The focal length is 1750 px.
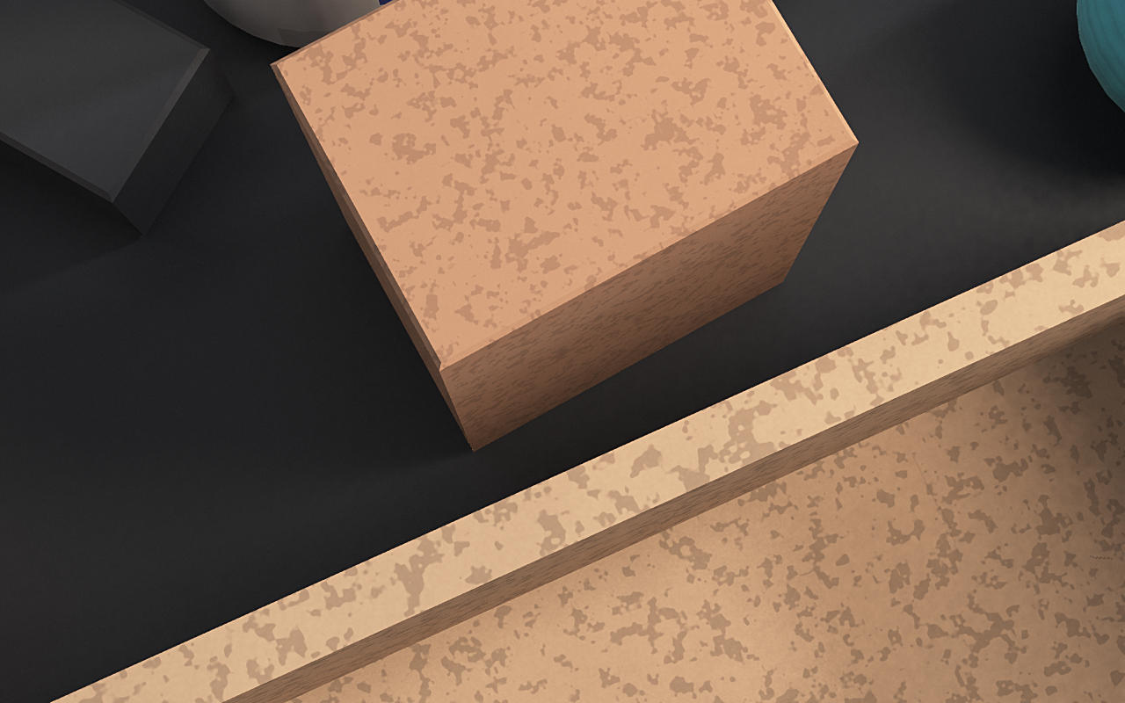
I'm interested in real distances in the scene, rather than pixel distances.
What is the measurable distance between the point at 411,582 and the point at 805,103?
89 millimetres

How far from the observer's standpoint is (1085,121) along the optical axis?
345mm

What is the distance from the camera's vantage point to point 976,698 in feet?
1.06

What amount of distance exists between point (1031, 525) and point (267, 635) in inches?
5.92

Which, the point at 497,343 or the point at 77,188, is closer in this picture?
the point at 497,343

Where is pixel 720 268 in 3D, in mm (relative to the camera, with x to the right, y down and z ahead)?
(26, -14, 287)

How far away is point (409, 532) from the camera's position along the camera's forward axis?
0.33 metres

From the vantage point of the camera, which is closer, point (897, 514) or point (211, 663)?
point (211, 663)

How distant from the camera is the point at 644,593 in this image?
1.069ft

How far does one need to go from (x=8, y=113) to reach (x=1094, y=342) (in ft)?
0.68

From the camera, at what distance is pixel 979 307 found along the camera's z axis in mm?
262

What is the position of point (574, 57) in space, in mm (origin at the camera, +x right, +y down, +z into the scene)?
(2, -42, 252)

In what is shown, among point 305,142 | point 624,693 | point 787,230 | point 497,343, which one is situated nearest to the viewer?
point 497,343

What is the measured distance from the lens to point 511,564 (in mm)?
255

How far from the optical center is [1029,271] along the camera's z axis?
0.26m

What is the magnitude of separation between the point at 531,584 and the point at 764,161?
9.6 cm

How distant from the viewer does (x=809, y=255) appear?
0.34m

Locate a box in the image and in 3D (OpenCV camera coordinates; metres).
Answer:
(566, 178), at (0.001, -0.025, 0.249)
